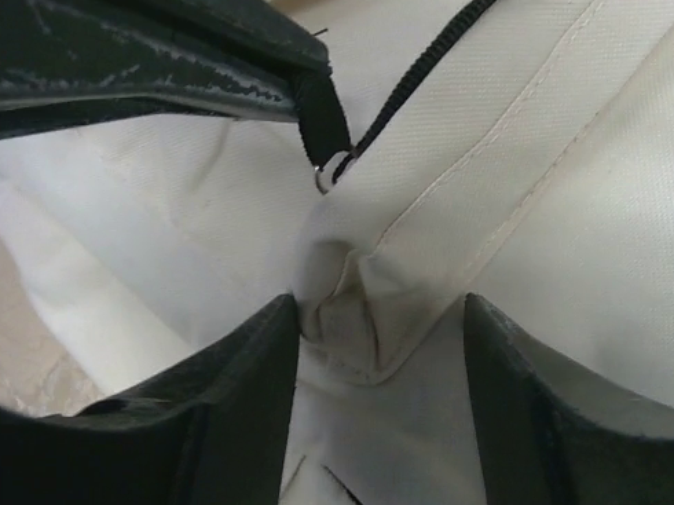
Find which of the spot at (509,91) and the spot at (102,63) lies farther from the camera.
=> spot at (509,91)
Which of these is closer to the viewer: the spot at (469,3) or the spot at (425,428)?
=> spot at (469,3)
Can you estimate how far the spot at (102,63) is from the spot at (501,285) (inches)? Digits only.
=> 4.4
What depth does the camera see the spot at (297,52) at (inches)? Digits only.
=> 3.8
